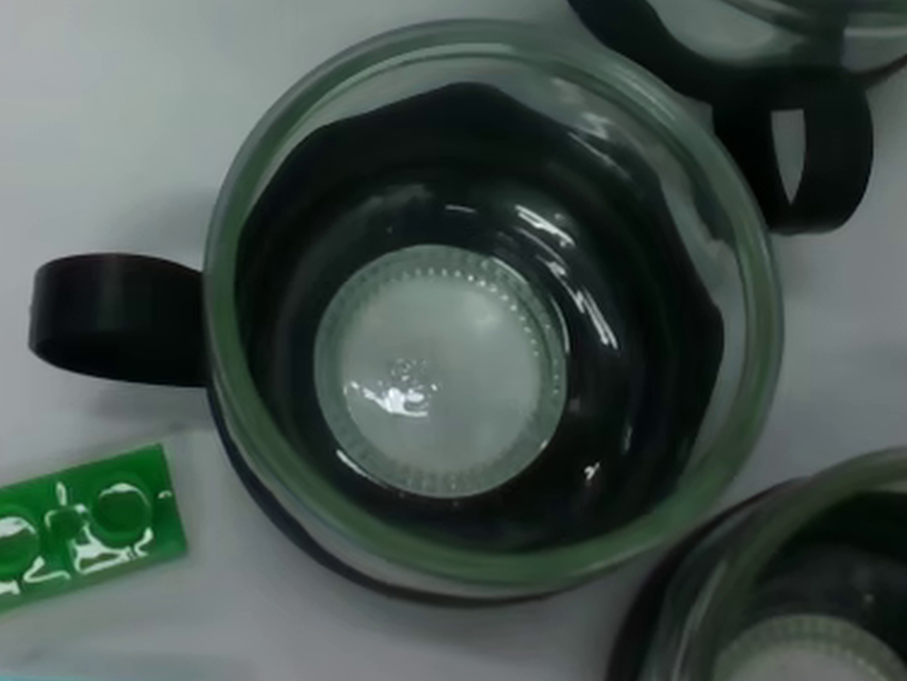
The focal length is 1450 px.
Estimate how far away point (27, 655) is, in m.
0.208
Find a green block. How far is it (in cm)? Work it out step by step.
Location: (85, 525)
Opposite edges: (48, 476), (79, 585)
Size in pixels = √((79 − 48)² + (585 − 476)²) = 113 px
Physical size ≈ 1.6 cm
Depth = focal length × physical size / size in pixels = 1450 × 1.6 / 113 = 20.5 cm
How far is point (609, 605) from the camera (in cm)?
22.2
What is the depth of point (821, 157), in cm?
22.0
